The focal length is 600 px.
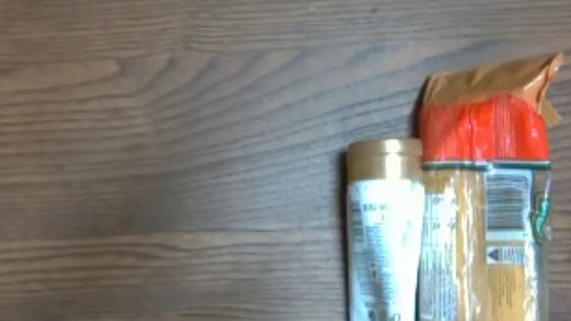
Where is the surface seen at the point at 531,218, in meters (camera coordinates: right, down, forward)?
(0.145, 0.035, 0.370)

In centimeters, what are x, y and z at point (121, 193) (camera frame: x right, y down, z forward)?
(-11.4, 2.3, 40.7)

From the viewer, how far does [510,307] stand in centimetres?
36.7

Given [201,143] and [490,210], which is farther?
[201,143]

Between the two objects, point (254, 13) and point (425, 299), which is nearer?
point (425, 299)

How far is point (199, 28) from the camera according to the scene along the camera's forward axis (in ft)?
1.396

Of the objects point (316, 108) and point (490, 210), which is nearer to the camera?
point (490, 210)

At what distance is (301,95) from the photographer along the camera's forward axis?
425 millimetres

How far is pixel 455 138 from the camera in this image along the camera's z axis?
0.387 meters

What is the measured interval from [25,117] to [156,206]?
0.368 ft

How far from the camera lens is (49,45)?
416mm

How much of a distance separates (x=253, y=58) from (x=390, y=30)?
0.099m

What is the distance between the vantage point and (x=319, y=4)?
43.4 cm

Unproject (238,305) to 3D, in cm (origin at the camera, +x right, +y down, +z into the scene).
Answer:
(-3.3, 9.8, 40.4)

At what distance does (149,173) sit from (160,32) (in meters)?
0.100

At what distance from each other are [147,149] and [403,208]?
175 mm

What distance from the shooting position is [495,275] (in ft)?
1.214

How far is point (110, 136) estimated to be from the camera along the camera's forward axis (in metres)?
0.412

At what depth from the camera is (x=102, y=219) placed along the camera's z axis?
0.404m

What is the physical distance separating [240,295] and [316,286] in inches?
2.04

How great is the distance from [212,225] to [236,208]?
0.066 feet
